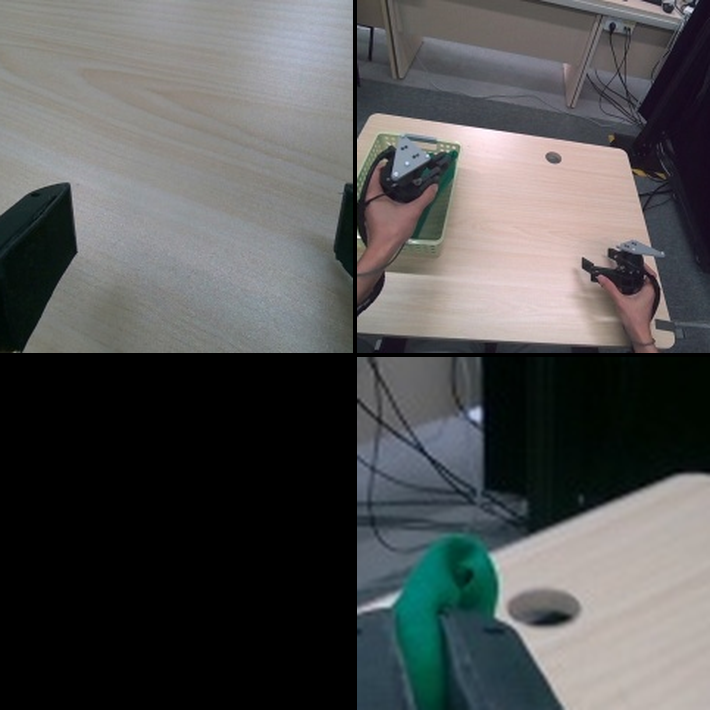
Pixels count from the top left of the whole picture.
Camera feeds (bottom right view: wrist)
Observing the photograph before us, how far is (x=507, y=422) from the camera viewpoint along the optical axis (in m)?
1.693

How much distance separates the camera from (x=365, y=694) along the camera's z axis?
0.277 ft

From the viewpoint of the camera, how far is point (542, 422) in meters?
1.615

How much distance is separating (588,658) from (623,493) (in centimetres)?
118.9

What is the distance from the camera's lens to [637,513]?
2.201 ft

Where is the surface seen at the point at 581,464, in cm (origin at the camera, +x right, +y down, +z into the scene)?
(9.0, -14.1, 170.2)

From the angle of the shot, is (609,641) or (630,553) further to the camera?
(630,553)

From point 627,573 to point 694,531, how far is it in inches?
3.33

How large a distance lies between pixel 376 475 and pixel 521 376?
0.818 m

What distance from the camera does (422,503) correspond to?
7.249 feet

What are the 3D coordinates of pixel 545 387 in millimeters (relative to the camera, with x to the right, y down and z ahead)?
(15, -281, 1568)

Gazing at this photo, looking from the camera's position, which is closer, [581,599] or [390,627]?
[390,627]

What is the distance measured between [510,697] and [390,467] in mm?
2250

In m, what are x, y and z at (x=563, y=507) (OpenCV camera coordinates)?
(0.056, -0.055, 1.734)

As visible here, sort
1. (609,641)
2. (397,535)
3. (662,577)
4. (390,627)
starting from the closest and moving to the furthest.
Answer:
(390,627), (609,641), (662,577), (397,535)

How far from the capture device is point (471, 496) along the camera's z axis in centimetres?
215.7

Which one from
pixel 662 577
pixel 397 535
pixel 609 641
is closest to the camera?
pixel 609 641

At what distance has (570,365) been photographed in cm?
156.6

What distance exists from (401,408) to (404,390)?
4.2 cm

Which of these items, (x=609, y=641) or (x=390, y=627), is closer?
(x=390, y=627)

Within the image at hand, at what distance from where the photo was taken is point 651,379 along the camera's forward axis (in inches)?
59.77

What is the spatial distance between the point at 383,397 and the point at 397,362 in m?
0.085

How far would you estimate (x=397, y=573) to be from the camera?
1.885 m
